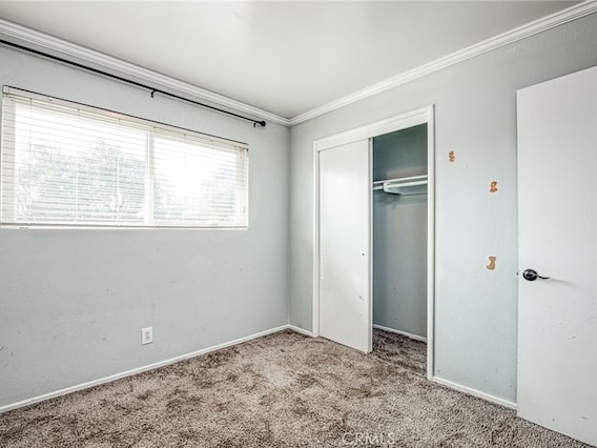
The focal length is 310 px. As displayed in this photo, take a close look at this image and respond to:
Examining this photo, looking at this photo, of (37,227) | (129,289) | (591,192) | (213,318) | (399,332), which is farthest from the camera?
(399,332)

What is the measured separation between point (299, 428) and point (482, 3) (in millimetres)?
2681

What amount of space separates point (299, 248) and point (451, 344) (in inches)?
72.2

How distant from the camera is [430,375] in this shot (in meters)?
2.38

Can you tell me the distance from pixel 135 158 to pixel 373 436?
2603 millimetres

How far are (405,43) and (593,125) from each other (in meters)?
1.23

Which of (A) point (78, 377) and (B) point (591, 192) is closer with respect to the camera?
(B) point (591, 192)

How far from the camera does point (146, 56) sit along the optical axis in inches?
92.6

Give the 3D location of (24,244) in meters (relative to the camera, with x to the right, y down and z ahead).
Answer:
(-1.80, 0.14, 2.08)

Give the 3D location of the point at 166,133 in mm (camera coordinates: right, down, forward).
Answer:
(-1154, -796, 2734)

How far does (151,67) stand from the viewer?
2.53 m

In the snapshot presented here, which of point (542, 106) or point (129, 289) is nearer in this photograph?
point (542, 106)

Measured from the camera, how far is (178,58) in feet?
7.80

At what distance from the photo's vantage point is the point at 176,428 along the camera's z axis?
1832mm

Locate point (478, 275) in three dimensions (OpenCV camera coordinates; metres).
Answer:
(1.28, 0.36, 2.16)

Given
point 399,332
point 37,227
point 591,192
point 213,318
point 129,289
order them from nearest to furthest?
point 591,192, point 37,227, point 129,289, point 213,318, point 399,332

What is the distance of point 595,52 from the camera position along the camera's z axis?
1.73 meters

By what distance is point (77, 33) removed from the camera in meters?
2.09

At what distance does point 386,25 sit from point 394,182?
165 cm

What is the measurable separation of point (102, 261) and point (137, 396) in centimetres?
100

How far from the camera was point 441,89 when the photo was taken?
2.38 m

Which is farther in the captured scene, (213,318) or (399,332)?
(399,332)

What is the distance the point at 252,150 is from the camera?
337 cm
